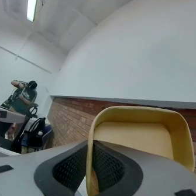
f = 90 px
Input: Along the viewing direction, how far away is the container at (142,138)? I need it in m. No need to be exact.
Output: 0.14 m
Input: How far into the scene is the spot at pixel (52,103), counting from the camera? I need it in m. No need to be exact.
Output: 2.42 m
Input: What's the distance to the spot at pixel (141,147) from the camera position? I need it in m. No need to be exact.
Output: 0.14 m
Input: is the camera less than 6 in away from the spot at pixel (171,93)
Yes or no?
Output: No
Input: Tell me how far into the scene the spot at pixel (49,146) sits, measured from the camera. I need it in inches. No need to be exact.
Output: 58 in
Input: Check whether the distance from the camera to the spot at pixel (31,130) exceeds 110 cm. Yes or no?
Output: Yes
